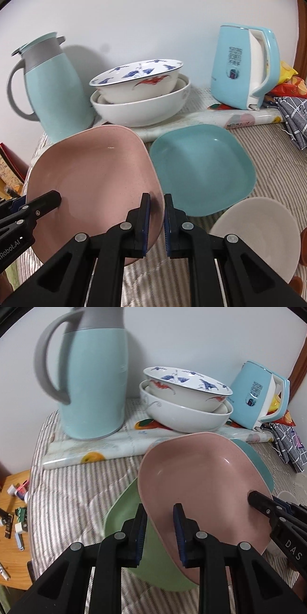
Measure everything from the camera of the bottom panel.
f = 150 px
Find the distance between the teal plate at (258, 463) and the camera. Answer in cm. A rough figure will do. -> 26 cm
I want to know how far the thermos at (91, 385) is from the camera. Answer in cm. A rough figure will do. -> 17 cm
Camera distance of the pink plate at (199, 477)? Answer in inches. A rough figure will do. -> 6 in
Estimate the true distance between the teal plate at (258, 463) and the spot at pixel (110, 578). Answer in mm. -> 336 mm
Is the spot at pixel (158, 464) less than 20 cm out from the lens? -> Yep
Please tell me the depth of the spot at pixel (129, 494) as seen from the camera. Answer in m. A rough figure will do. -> 0.17 m
